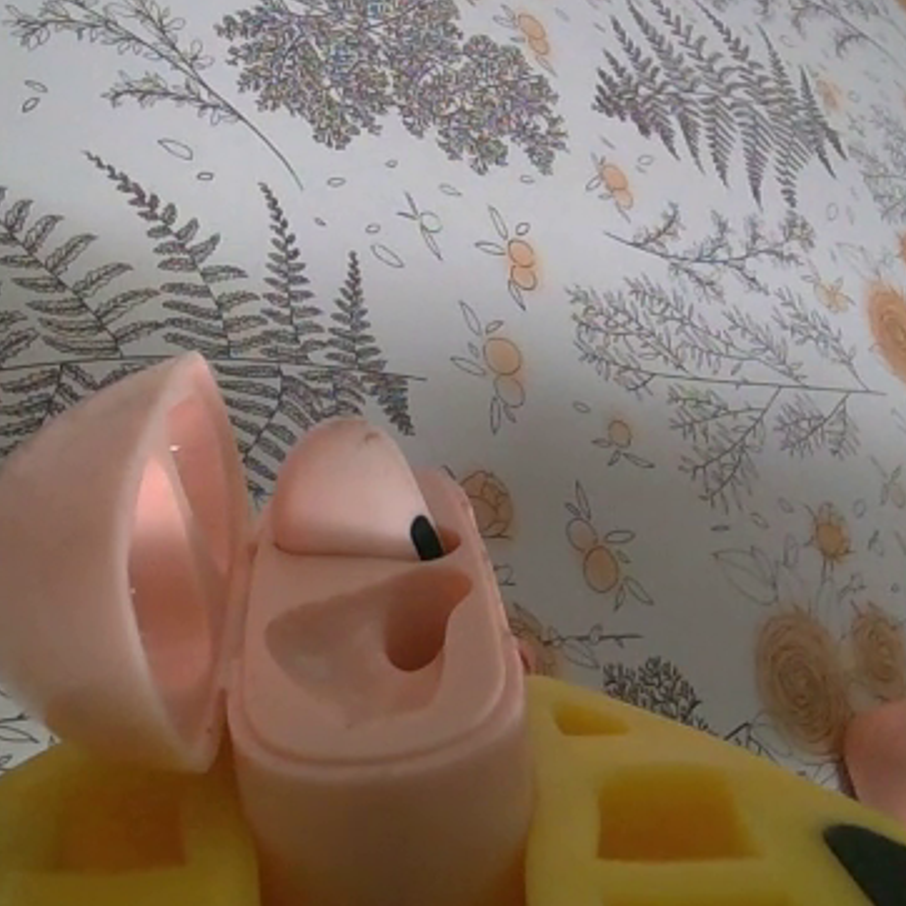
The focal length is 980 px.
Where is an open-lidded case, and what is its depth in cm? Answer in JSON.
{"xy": [344, 722], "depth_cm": 6.1}
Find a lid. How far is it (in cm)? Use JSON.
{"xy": [108, 534], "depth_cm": 5.8}
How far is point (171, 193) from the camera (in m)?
0.228
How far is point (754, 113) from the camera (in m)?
0.394
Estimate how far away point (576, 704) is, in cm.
8.0
